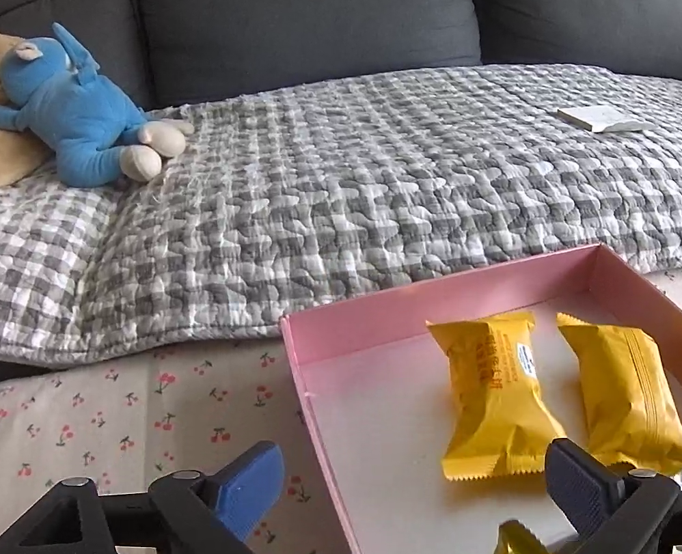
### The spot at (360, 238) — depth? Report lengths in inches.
around 15.5 inches

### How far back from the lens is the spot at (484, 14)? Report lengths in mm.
around 814 millimetres

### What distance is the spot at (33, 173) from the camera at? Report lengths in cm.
around 60.5 centimetres

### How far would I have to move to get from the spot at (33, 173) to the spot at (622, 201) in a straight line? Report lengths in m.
around 0.708 metres

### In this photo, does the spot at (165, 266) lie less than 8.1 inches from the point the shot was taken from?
no

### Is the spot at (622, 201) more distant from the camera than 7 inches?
yes

